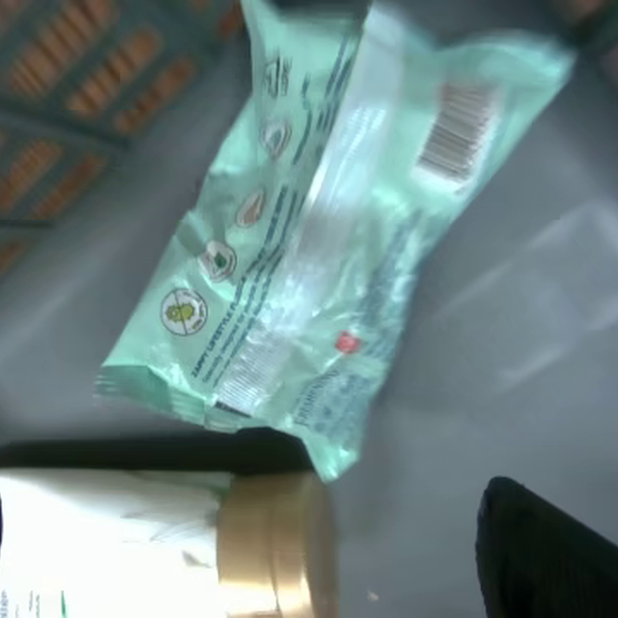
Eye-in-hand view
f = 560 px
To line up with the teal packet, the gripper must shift right.
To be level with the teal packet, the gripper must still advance 63 millimetres.
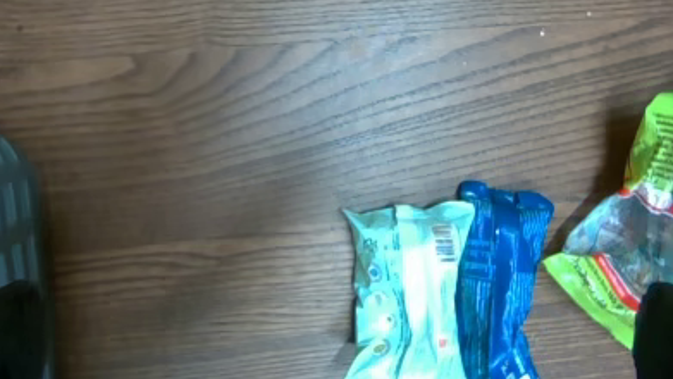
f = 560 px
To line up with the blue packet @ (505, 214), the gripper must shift right.
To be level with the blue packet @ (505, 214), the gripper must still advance 227 millimetres.
